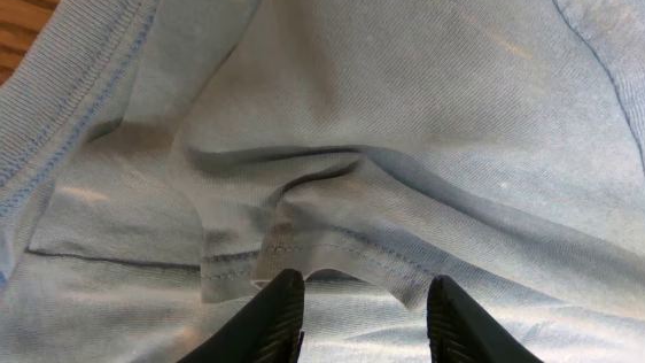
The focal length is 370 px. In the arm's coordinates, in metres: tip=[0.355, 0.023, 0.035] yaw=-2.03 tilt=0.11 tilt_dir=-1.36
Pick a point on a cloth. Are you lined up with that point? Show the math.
Cloth: at (388, 116)
Where the gripper would land: (357, 224)
Offset right in the image ≈ 0.008 m
Offset up in the image ≈ 0.038 m
Image right, in the arm's axes = (cos(yaw), sin(yaw)) = (cos(-2.03), sin(-2.03)) = (-0.443, -0.896)
Image up, in the arm's axes = (-sin(yaw), cos(yaw)) = (0.896, -0.443)
Move = offset right × image right + offset up × image up = 0.008 × (-0.443, -0.896) + 0.038 × (0.896, -0.443) = (0.031, -0.024) m
New position = tip + move = (0.355, 0.023) + (0.031, -0.024) = (0.386, -0.001) m
Length of the move = √(0.031² + (-0.024)²) = 0.039 m
Lined up (within 0.02 m)? 0.039 ≥ 0.02, so no
